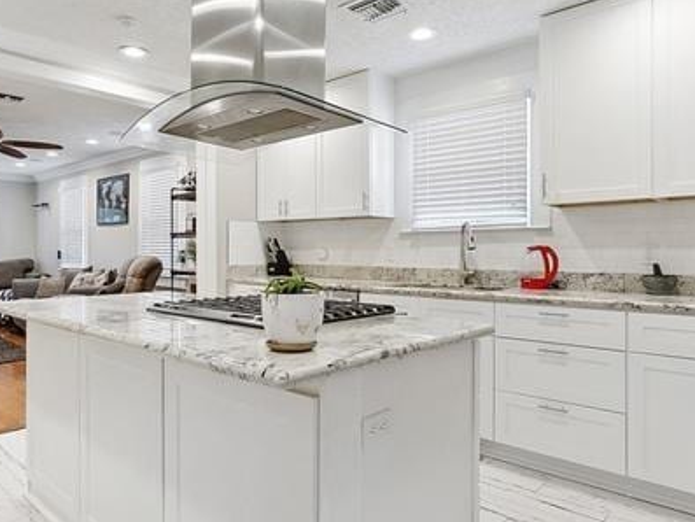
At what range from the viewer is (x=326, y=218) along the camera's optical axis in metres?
4.16

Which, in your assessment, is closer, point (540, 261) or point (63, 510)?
point (63, 510)

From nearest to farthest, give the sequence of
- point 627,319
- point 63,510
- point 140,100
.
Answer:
point 63,510, point 627,319, point 140,100

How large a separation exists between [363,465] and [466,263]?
8.30 feet

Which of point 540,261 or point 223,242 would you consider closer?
point 540,261

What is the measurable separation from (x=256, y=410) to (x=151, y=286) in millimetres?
5130

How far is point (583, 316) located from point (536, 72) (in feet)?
5.50

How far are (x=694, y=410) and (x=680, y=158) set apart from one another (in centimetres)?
121

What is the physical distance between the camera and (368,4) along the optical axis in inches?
115

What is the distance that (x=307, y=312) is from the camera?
1241 mm

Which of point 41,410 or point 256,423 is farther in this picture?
point 41,410

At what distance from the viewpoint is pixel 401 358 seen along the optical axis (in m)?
1.42

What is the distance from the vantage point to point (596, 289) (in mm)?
3223

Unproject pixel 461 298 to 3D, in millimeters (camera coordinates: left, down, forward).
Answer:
(-638, 214, 3042)

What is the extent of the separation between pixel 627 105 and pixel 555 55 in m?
0.51

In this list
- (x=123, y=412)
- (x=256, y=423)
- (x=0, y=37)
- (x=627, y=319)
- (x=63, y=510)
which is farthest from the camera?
(x=0, y=37)

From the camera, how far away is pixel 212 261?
4.38 meters

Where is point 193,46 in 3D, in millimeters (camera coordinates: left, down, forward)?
(595, -823, 1956)

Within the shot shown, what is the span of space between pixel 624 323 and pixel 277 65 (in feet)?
6.52

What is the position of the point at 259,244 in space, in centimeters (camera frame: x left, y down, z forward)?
(82, -15, 475)

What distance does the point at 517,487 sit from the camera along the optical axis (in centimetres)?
272

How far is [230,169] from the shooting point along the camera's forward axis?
177 inches

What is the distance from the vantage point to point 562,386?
2.76 metres
